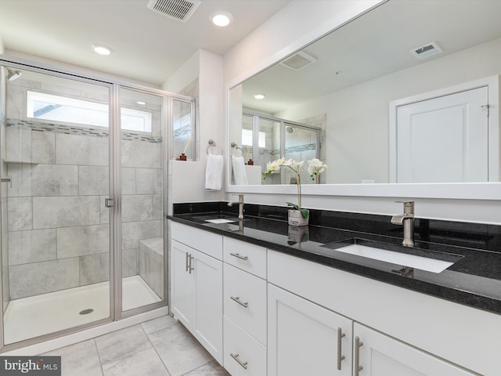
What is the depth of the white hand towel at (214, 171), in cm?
235.7
